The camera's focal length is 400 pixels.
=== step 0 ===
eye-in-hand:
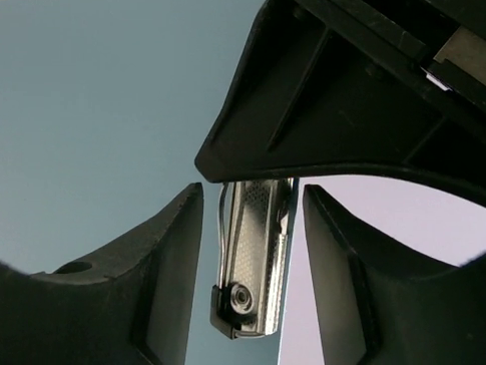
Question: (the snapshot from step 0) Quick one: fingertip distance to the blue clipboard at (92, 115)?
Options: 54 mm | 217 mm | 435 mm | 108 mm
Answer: 108 mm

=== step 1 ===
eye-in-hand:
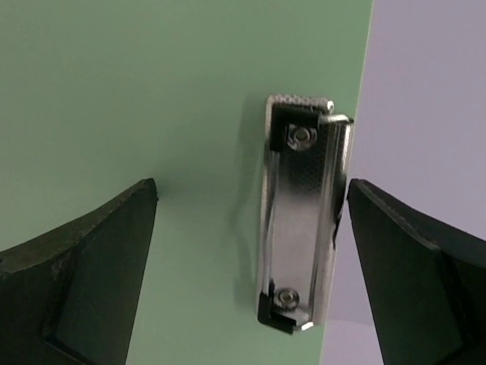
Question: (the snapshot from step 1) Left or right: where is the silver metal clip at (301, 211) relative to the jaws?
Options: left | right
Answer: right

